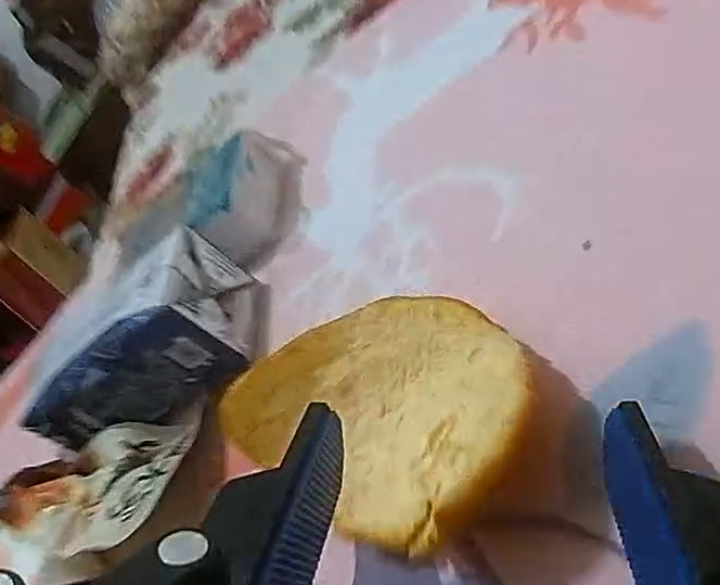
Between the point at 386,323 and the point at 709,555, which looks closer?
the point at 709,555

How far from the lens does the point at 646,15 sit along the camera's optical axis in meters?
0.193

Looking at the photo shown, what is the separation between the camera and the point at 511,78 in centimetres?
23.2

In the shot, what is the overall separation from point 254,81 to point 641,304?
61.9cm

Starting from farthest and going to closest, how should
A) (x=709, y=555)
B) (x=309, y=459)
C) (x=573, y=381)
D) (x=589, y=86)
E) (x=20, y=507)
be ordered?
(x=20, y=507), (x=589, y=86), (x=573, y=381), (x=309, y=459), (x=709, y=555)

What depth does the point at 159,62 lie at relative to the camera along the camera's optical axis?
49.58 inches

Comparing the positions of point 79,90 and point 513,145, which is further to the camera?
point 79,90

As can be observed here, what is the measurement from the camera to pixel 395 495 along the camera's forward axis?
142 millimetres

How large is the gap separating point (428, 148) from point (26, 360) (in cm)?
49.3

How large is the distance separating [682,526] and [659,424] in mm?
54

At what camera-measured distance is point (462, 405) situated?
14.1 centimetres

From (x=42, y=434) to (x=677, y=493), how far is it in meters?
0.279

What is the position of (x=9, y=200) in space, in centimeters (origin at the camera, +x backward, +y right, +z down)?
(-195.3, -115.4, -28.1)

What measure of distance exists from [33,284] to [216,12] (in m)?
0.958

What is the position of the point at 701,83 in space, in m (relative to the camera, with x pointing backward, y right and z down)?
(-0.161, 0.093, -0.058)

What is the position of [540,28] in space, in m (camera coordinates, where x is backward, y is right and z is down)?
(-0.237, 0.067, -0.102)

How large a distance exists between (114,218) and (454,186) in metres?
0.699

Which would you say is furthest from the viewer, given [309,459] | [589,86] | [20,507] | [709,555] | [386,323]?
[20,507]

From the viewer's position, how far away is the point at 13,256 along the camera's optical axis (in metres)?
1.607

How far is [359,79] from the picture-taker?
0.335m

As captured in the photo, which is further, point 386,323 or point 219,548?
point 386,323

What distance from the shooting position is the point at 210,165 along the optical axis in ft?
1.017

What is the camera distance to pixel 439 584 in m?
0.144
